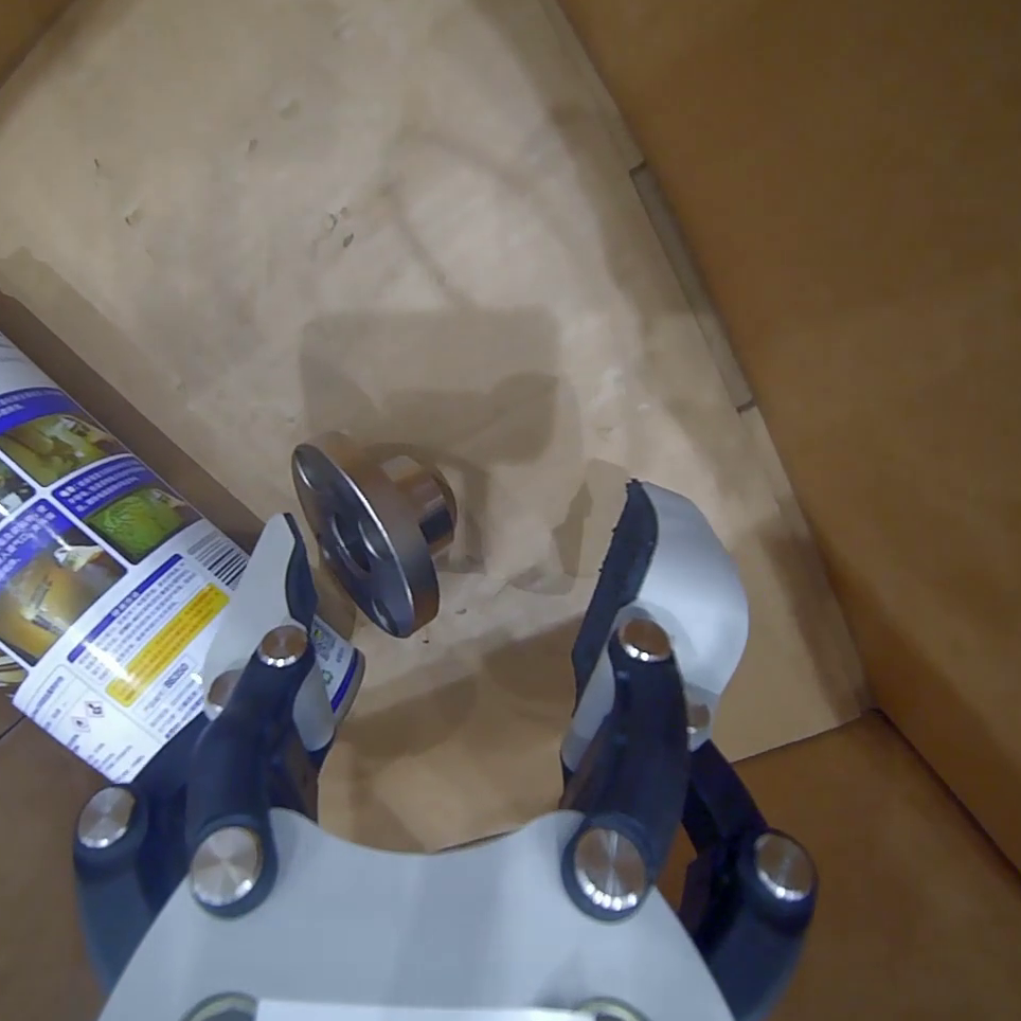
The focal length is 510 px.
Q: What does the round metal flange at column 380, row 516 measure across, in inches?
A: 1.5 in or so.
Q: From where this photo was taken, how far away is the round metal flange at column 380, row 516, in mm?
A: Roughly 104 mm from the viewpoint.
